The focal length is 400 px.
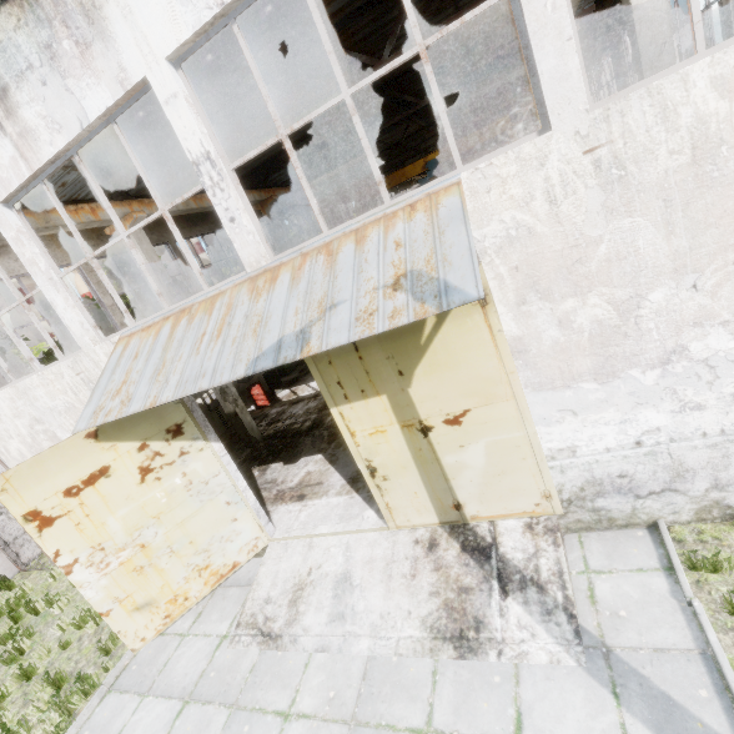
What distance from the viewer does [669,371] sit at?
4755 millimetres

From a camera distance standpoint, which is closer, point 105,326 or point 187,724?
point 187,724

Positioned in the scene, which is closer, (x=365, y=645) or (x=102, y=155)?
(x=365, y=645)

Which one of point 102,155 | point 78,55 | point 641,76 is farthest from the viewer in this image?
point 102,155

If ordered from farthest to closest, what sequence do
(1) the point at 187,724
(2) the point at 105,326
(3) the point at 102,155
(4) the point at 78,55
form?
(2) the point at 105,326
(3) the point at 102,155
(1) the point at 187,724
(4) the point at 78,55

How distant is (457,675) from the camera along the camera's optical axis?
16.3 ft

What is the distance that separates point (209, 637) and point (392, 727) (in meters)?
4.03

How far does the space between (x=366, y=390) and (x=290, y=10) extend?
29.1 ft

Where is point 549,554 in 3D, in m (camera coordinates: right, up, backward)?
(2.56, -2.64, -5.63)

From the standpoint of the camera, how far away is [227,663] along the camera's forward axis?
6497 mm

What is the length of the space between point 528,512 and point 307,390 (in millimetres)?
11652

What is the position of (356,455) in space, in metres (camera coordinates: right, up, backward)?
(-0.18, -1.46, -6.62)

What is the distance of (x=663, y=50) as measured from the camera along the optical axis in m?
6.71

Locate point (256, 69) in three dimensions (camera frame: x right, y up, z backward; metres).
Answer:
(-1.31, 3.53, -4.73)

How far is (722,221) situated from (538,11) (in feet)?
8.85

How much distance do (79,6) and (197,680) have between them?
9635 mm

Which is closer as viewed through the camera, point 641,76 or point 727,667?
point 727,667

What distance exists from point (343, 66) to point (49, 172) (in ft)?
34.5

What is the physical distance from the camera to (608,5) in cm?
1634

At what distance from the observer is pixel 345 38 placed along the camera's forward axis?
439 inches

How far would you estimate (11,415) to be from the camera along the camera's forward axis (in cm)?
895

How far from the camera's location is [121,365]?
6.21m

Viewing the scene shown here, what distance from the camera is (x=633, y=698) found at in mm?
4123
